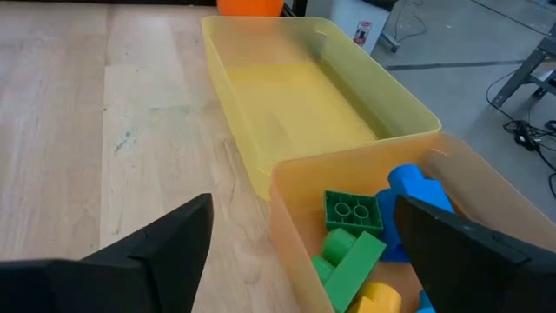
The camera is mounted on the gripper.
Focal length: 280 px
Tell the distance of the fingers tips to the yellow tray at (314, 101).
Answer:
11 in.
